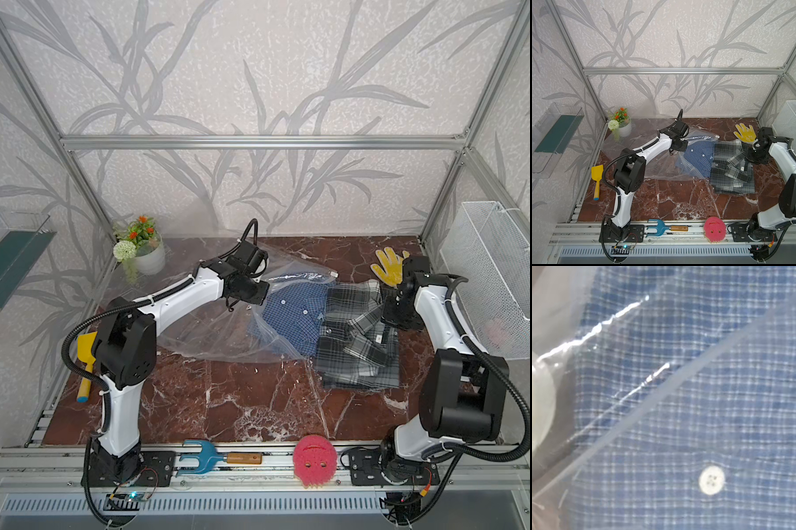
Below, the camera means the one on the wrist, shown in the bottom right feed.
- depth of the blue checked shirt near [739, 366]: 17.5 cm.
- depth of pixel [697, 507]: 16.6 cm.
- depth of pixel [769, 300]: 18.4 cm.
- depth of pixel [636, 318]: 17.9 cm.
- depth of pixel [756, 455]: 17.1 cm.
